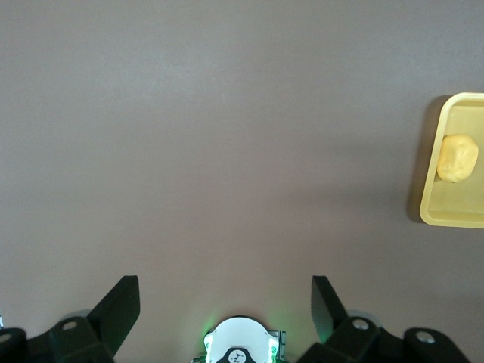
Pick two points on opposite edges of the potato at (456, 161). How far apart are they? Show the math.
Actual span ≈ 9.0 cm
Edge pixels: (452, 182), (463, 134)
Span in the image = √((463 − 452)² + (182 − 134)²) = 49 px
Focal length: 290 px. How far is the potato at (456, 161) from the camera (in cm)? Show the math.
Distance = focal length × actual span ÷ span in the image = 290 × 9.0 ÷ 49 = 53.3 cm
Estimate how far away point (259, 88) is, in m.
0.580
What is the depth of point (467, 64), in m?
0.540
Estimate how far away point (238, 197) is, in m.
0.642
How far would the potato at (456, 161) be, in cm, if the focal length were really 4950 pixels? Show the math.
Distance = focal length × actual span ÷ span in the image = 4950 × 9.0 ÷ 49 = 909.2 cm
